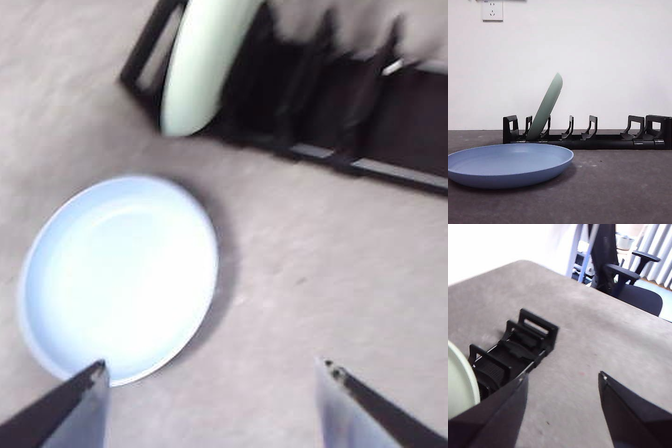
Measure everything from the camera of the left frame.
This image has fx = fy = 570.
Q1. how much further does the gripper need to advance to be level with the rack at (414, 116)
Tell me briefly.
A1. Approx. 382 mm.

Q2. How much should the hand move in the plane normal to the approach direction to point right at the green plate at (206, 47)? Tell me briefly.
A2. Move 10 mm to the left and 71 mm up.

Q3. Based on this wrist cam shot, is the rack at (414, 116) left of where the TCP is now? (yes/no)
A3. No

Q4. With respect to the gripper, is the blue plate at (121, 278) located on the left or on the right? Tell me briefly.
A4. For the blue plate at (121, 278), it's left.

